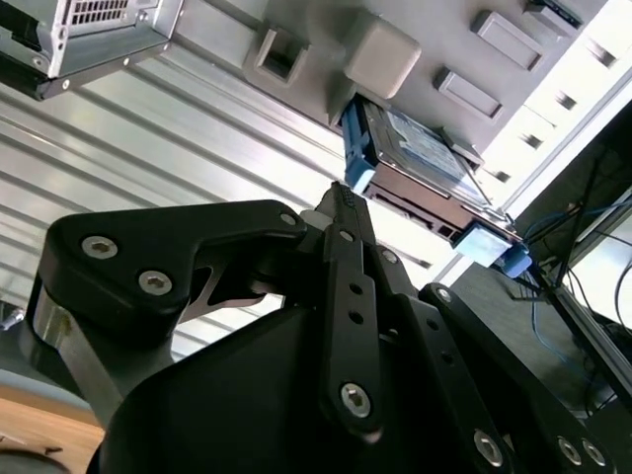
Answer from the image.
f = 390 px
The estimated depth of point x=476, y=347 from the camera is 10.4 cm.
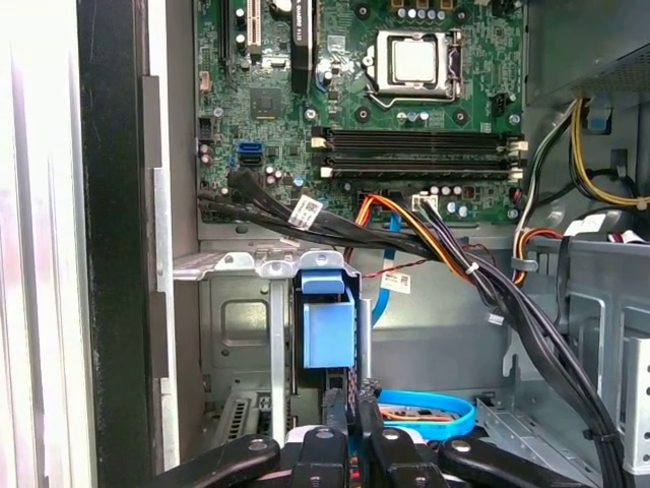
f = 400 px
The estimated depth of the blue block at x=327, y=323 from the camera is 16.3 cm.
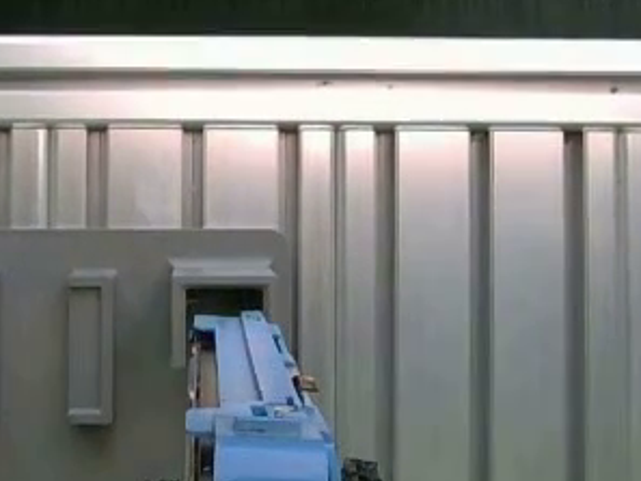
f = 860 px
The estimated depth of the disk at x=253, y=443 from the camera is 14.3 cm.
